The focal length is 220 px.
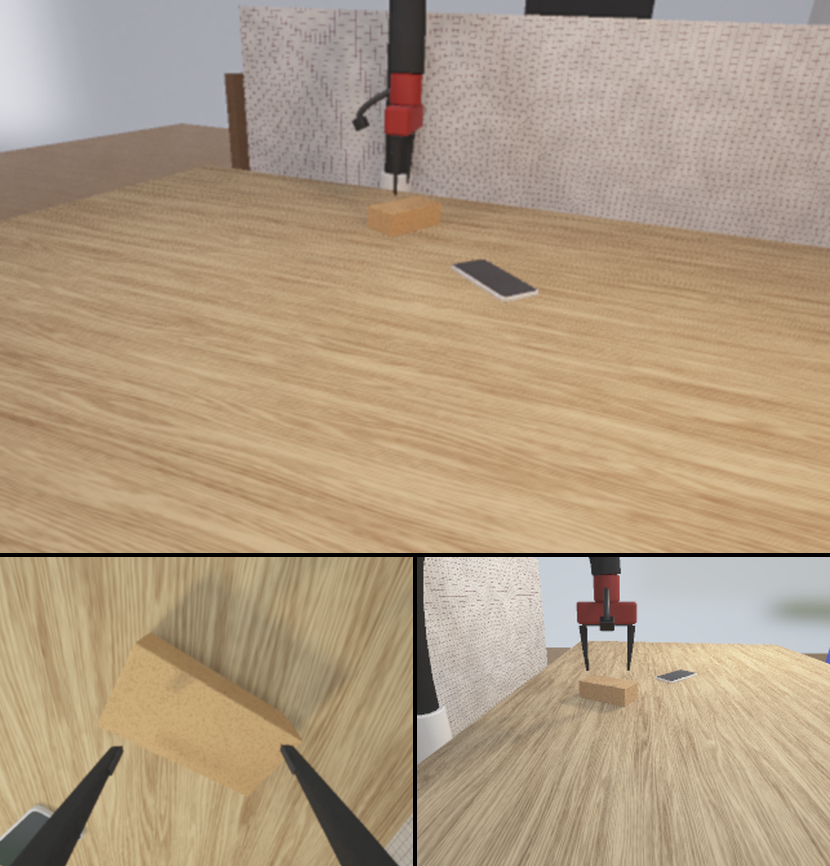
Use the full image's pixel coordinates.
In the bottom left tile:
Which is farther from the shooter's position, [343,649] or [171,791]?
[171,791]

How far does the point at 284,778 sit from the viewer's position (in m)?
0.260

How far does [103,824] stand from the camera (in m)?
0.293

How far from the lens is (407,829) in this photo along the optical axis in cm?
52.4

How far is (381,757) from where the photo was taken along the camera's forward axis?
24.8cm

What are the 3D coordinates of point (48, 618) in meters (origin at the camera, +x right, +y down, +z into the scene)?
(-0.128, -0.076, 0.177)

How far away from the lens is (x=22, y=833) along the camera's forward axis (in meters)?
0.287

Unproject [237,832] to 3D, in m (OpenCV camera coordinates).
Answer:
(0.043, 0.165, 0.304)

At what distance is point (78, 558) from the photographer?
159 millimetres

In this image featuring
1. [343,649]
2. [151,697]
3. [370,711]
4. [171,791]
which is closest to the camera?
[151,697]

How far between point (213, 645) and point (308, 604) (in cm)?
8.0

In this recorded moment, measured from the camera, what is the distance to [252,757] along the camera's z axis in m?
0.184

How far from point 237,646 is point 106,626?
11.0 centimetres

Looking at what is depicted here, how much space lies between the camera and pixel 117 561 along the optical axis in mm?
161

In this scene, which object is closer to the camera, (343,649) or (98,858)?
(343,649)

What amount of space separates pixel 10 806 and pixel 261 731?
327 mm

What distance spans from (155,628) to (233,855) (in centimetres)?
32.7
